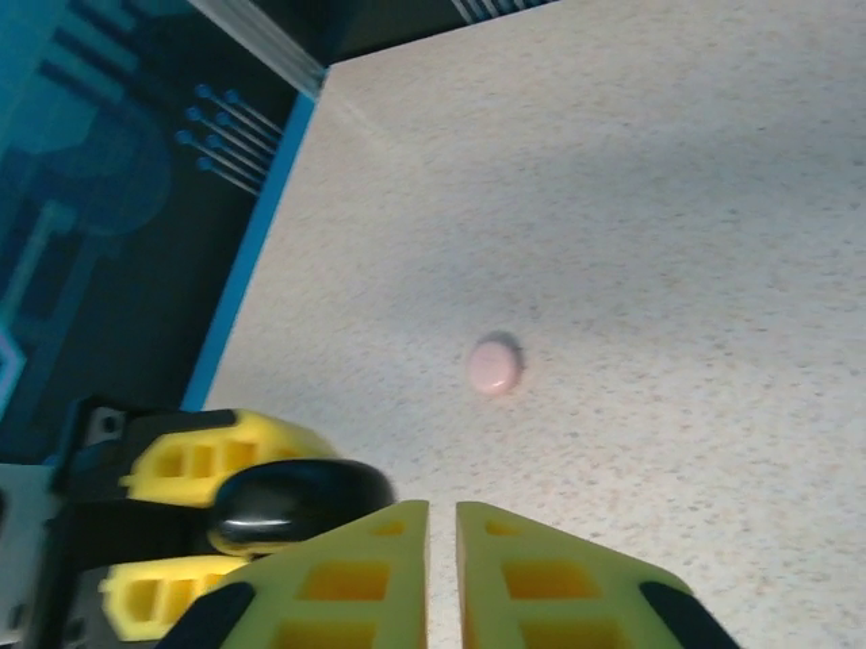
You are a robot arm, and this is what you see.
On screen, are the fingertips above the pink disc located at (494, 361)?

no

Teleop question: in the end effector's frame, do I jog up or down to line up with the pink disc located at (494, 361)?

down

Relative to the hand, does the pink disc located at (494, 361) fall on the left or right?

right

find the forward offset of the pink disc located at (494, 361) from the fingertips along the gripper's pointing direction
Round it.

about 33 cm

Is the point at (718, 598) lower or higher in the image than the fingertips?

lower

